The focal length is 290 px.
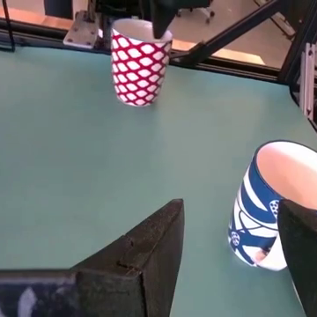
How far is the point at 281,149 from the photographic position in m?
0.253

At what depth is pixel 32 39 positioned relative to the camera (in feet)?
1.728

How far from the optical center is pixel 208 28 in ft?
10.894

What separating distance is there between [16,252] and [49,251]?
2.5 centimetres

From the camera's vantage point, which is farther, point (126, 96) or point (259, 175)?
point (126, 96)

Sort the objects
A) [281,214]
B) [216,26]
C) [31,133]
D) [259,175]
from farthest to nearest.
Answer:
[216,26]
[31,133]
[259,175]
[281,214]

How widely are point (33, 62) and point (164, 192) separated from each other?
12.92 inches

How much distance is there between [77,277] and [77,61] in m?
0.527

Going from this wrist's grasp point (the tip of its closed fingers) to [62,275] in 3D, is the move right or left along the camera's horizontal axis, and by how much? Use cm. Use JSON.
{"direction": "left", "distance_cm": 4.0}

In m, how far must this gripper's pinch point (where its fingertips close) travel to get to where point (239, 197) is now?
0.149

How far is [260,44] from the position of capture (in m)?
3.209

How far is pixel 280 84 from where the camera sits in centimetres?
58.8

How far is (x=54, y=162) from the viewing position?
13.38 inches

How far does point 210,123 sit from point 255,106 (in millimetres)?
125

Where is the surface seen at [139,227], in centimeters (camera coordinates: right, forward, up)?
(-0.5, 8.2, -1.9)

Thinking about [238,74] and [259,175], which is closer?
[259,175]

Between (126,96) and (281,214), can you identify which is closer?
(281,214)

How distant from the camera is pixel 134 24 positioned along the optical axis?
1.398 feet

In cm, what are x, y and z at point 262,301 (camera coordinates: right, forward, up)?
(9.5, 24.6, -13.1)

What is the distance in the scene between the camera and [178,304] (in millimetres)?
238

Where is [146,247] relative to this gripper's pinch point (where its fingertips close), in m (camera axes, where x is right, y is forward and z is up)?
(-0.031, -0.036, -0.001)

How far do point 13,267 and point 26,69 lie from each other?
1.078 feet

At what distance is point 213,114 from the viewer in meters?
0.464

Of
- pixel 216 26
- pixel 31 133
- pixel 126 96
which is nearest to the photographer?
pixel 31 133

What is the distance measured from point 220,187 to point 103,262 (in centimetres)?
29.5

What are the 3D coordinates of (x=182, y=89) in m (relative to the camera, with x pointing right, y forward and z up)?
(0.045, 0.506, 0.122)

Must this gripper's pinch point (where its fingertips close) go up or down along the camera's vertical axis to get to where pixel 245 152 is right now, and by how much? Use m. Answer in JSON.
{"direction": "up", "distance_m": 0.030}
